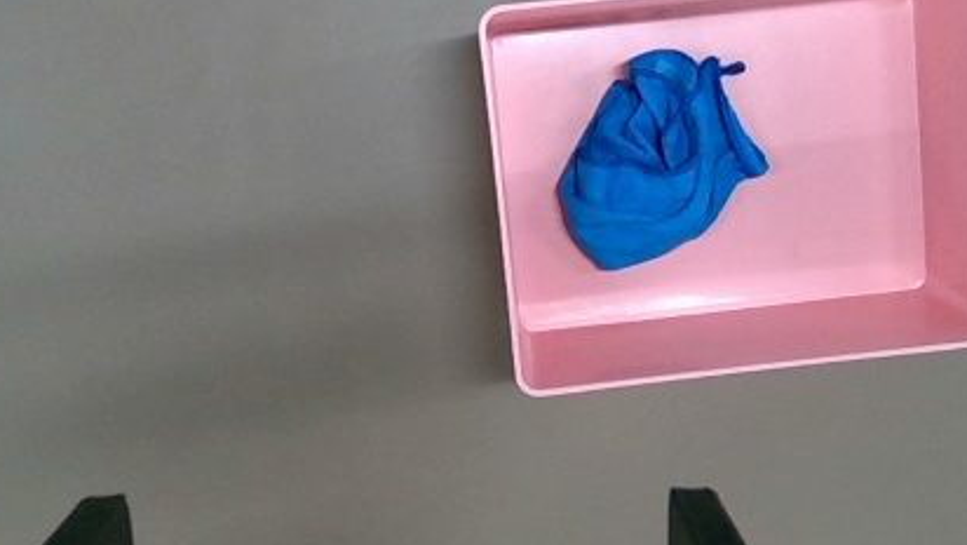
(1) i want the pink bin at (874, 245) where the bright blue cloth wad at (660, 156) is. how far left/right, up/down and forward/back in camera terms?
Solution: Left by 16.4cm, up by 6.3cm and back by 4.2cm.
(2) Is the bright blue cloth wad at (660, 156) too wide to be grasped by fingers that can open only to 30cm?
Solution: No.
